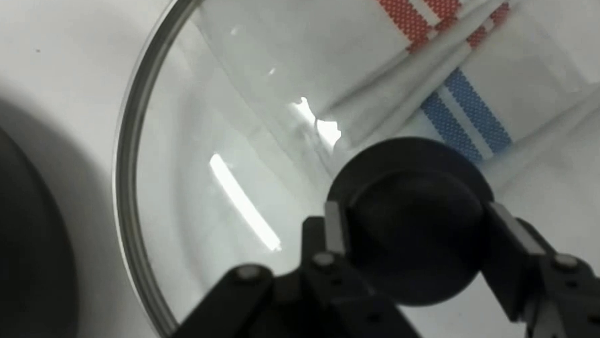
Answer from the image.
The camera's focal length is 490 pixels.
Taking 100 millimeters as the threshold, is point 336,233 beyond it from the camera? Yep.
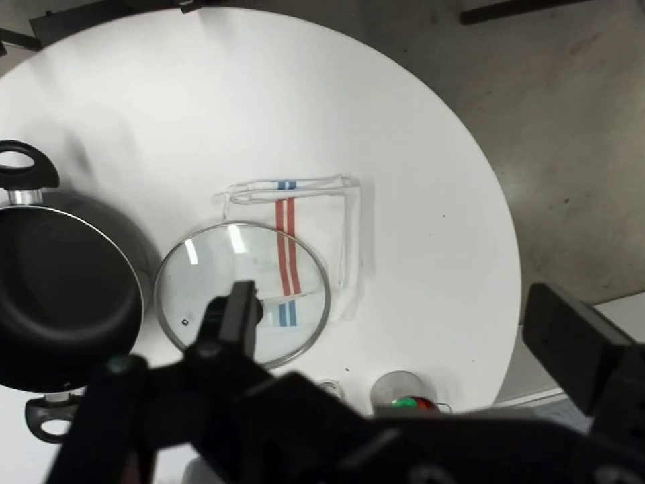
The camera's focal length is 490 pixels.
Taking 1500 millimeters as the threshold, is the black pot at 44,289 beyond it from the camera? Nope.
